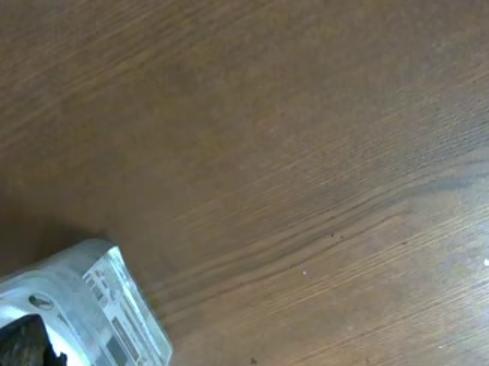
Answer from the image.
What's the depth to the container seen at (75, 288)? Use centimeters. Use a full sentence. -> In this image, the depth of the container seen at (75, 288) is roughly 27.5 cm.
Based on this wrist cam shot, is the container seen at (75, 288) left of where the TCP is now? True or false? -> True.
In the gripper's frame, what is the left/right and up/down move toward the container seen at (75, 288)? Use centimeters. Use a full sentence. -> The in-plane displacement from the gripper axis to the container seen at (75, 288) amounts to 11.9 cm to the left and 10.7 cm down.
